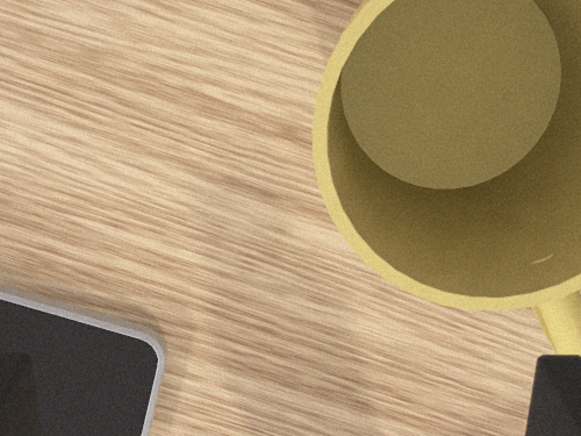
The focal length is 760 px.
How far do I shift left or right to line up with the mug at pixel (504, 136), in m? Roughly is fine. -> 0.07 m right
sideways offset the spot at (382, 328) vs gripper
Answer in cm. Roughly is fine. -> 3 cm right
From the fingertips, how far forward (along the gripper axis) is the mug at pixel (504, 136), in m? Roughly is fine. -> 0.15 m
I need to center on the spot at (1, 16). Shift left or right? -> left
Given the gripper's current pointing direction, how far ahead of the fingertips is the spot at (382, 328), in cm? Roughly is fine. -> 15 cm
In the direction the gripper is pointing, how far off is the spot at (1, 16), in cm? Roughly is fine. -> 17 cm
